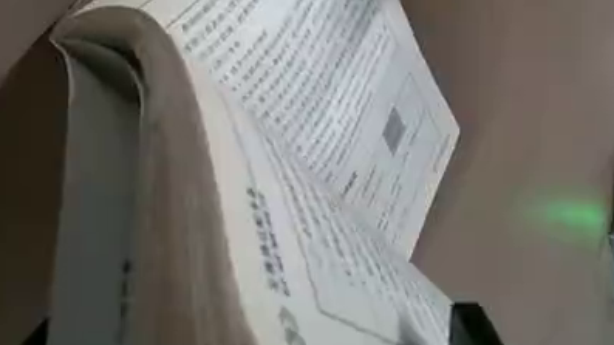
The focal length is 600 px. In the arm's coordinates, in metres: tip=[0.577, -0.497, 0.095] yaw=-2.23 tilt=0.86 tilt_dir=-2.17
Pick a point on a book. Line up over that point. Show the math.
Book: pixel (249, 328)
Where the gripper would land: (277, 311)
Error right in the picture: about -0.039 m
Error up in the picture: about 0.018 m, ignoring height (the point only appears below the landing spot because of the viewpoint)
Picture right, in the arm's axes = (cos(yaw), sin(yaw)) = (cos(-2.23), sin(-2.23)) = (-0.612, -0.790)
Picture up, in the arm's axes = (-sin(yaw), cos(yaw)) = (0.790, -0.612)
Move = error right * picture right + error up * picture up = -0.039 * (-0.612, -0.790) + 0.018 * (0.790, -0.612) = (0.038, 0.020) m
Target = tip + move = (0.577, -0.497) + (0.038, 0.020) = (0.615, -0.477) m
Length of the move = sqrt(0.038^2 + 0.020^2) = 0.043 m
Lined up before the move (within 0.02 m)? 0.043 >= 0.02, so no
